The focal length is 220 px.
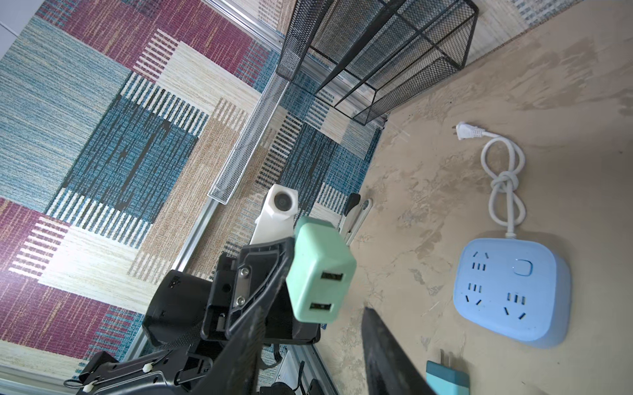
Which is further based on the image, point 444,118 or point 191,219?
point 191,219

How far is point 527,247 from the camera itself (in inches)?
9.47

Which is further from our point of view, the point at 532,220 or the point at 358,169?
the point at 358,169

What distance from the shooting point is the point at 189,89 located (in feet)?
2.100

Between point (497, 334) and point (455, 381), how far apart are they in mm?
70

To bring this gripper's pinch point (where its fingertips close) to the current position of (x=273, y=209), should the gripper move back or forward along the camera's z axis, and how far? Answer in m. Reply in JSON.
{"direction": "forward", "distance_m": 0.145}

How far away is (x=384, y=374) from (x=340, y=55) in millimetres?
726

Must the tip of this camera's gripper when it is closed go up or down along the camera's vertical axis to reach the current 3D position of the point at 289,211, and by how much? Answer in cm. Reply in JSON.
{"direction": "up", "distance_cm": 3.3}

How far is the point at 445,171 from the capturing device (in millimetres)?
430

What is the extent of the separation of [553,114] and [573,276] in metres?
0.205

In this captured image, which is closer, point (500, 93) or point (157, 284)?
point (500, 93)

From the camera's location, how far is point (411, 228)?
444 millimetres

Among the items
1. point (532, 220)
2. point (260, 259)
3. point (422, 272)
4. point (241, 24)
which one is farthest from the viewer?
point (241, 24)

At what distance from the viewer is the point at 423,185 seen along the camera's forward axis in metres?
0.467

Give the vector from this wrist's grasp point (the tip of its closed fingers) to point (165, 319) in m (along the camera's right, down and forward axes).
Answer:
(-0.144, 0.065, 0.126)

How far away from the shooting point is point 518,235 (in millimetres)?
280

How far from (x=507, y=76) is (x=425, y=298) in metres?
0.390

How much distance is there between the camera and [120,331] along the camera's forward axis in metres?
0.575

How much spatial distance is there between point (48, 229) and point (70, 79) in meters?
0.350

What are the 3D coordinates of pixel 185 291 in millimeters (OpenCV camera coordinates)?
(-133, 94, 232)

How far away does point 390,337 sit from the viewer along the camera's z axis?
0.244 feet

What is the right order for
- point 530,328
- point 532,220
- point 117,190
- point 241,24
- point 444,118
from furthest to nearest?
point 241,24 → point 117,190 → point 444,118 → point 532,220 → point 530,328

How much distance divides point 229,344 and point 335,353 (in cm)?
51.4

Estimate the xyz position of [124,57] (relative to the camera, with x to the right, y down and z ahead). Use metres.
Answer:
(-0.502, -0.343, 0.592)

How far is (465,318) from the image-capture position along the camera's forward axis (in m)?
0.266

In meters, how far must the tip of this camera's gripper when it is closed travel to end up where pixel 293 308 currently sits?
0.026

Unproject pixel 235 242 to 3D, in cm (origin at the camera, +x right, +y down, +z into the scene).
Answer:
(-23.1, 13.4, 67.1)
